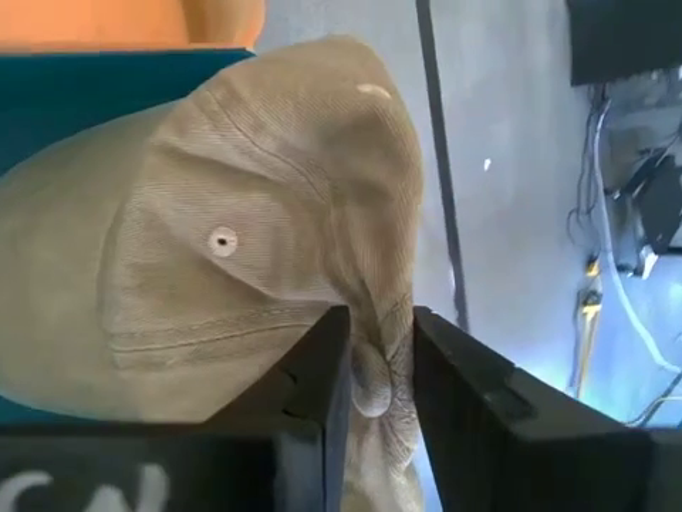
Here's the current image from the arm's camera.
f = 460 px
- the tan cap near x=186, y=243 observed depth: 11.4 cm
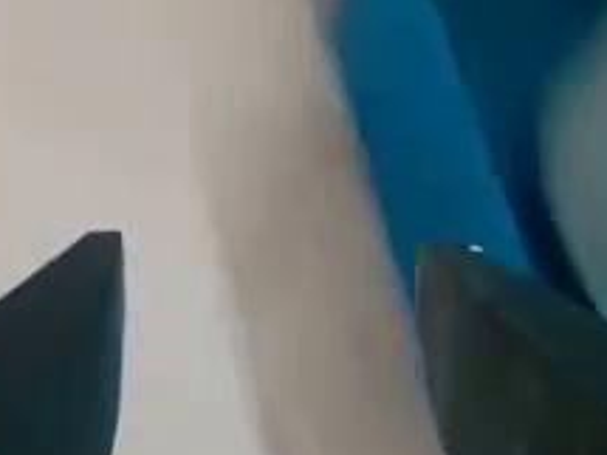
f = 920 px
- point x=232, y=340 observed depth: 23.8 cm
